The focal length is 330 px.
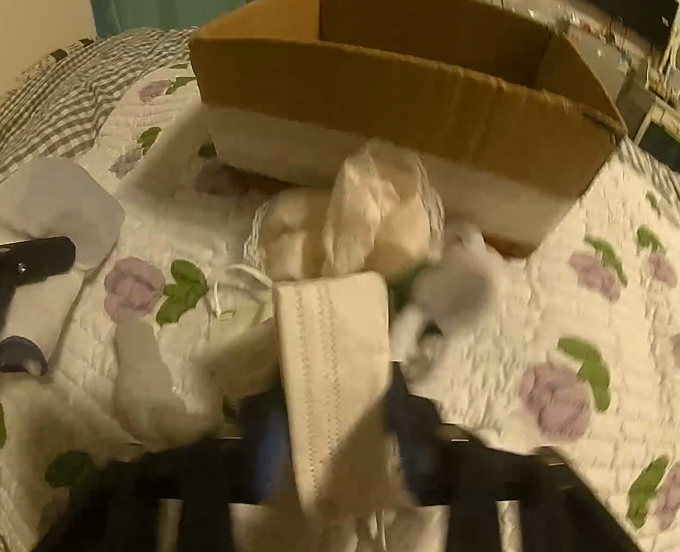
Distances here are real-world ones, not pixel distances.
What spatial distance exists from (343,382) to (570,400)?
0.124m

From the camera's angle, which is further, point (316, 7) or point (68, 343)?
point (316, 7)

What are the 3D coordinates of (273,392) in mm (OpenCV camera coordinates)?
(-20, 35, 95)

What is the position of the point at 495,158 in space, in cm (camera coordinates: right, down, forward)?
(7.0, -5.3, 13.2)

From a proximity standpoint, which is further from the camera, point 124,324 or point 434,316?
point 124,324

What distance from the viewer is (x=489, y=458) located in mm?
67

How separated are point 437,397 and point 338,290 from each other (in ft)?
0.241

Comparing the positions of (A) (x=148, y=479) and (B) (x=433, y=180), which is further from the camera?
(B) (x=433, y=180)

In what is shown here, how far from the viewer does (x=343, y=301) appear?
100 millimetres

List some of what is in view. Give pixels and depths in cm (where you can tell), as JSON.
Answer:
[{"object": "sock", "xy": [54, 213]}, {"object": "open cardboard box", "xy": [393, 79], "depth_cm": 11.5}, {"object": "cream stitched cloth band", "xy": [334, 347]}]

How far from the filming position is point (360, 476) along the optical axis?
94 mm

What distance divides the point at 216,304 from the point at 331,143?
0.102 metres

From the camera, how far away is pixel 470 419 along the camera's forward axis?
12.9cm

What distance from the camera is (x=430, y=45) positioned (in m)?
0.242

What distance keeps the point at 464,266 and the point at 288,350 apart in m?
0.083

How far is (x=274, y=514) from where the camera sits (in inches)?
4.16

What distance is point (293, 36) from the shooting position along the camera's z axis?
220 mm

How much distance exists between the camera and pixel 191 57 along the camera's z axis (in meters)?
0.131
